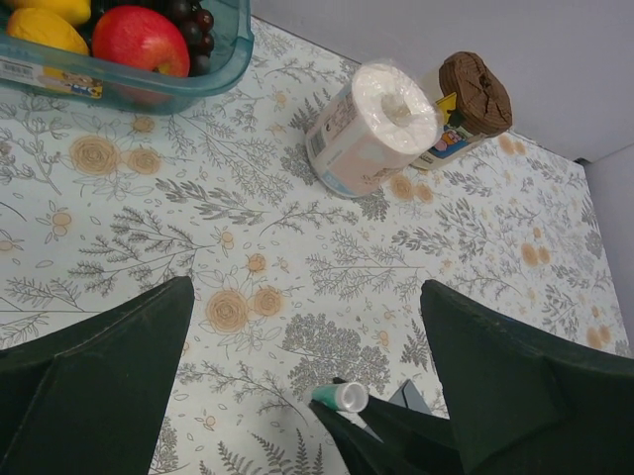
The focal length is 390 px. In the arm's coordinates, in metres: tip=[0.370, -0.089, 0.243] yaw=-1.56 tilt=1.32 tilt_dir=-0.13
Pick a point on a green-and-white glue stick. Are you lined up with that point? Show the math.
Green-and-white glue stick: at (349, 396)
Where the gripper would land, going straight down: (178, 351)
Gap right in the image ≈ 0.093 m
Gap up in the image ≈ -0.035 m
Image right, in the arm's axes = (cos(yaw), sin(yaw)) = (cos(-1.56), sin(-1.56)) = (0.011, -1.000)
Image up, in the arm's axes = (-sin(yaw), cos(yaw)) = (1.000, 0.011)
Move = gap right · image right + gap up · image up = 0.093 · (0.011, -1.000) + (-0.035) · (1.000, 0.011) = (-0.034, -0.093) m
Goal = tip + move = (0.370, -0.089) + (-0.034, -0.093) = (0.336, -0.182) m
Distance to move = √((-0.034)² + (-0.093)²) = 0.099 m
Lined up (within 0.02 m)? 0.099 ≥ 0.02, so no
